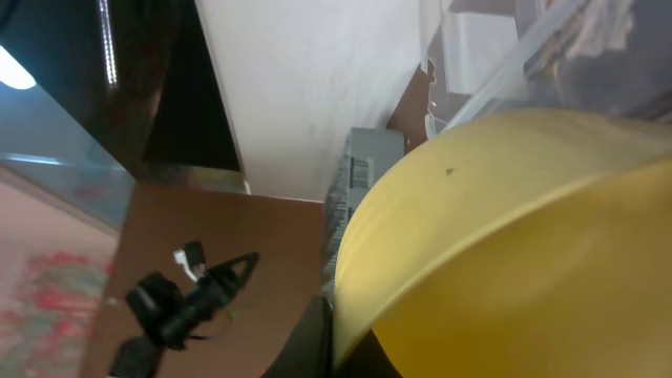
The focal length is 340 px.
Prompt: Depth check: which is nearer the camera, the surface at column 150, row 216 or the surface at column 165, row 318?
Response: the surface at column 165, row 318

Prompt: How far is the surface at column 165, row 318 to the surface at column 274, row 332 in inches?
Response: approximately 23 inches

Prompt: So how far away from us is the surface at column 274, row 332 in this picture in inches?
Response: approximately 44 inches

Prompt: how far the surface at column 302, row 116 from the surface at column 48, row 269
(in inches)
Response: approximately 38 inches

Prompt: I want to know how far the surface at column 150, row 216 is from the surface at column 457, row 61. (in inches)
Response: approximately 49 inches

Prompt: Depth to the surface at column 457, row 61, please. (in inches)
Response: approximately 10 inches

Prompt: Seen from the camera, which is farther off, the surface at column 48, row 269 or the surface at column 130, row 352?
Response: the surface at column 48, row 269

Prompt: How far away from the viewer does the surface at column 302, row 116 sit in inches?
Response: approximately 31 inches

